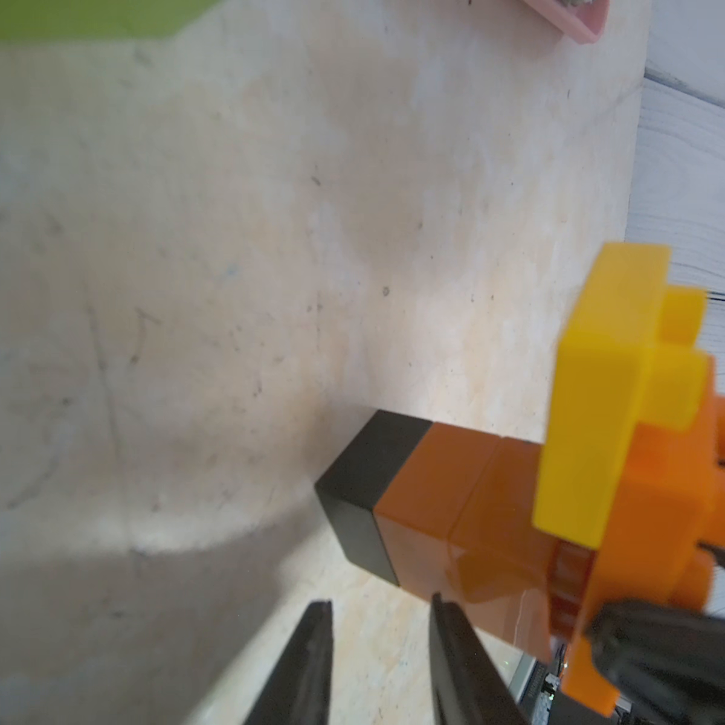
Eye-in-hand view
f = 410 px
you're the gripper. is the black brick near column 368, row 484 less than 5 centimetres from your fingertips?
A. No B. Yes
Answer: B
